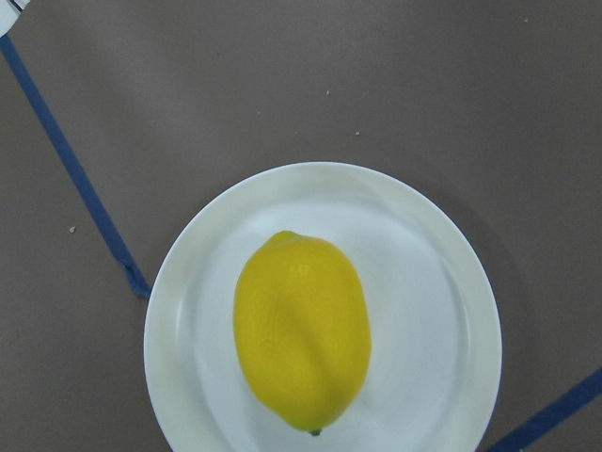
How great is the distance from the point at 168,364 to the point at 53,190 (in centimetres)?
13.9

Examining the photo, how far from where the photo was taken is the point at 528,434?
0.219 m

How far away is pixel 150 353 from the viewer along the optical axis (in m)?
0.237

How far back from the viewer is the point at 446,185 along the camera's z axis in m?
0.250

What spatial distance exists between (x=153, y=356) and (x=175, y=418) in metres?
0.035

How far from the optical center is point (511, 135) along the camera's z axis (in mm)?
251

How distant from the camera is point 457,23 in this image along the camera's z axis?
0.269 metres

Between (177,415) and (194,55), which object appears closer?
(177,415)

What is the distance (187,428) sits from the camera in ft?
0.762

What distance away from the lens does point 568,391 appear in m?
0.221

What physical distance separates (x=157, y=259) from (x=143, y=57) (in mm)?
136

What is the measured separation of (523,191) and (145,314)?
9.00 inches

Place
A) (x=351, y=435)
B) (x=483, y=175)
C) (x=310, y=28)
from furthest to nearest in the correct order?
(x=310, y=28) > (x=483, y=175) > (x=351, y=435)

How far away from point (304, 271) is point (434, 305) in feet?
0.277

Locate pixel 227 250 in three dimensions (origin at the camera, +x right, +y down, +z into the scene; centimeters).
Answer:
(-4.2, 1.3, 25.0)

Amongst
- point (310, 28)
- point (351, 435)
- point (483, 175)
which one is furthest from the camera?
point (310, 28)

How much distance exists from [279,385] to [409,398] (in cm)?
8.2

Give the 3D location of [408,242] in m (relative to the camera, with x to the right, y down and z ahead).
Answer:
(0.059, 0.008, 0.239)

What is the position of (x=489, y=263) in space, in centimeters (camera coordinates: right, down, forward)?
(10.3, 1.9, 23.9)

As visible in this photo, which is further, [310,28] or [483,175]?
[310,28]

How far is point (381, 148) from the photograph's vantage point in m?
0.260

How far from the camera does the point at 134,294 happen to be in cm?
26.2

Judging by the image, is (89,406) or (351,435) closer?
(351,435)
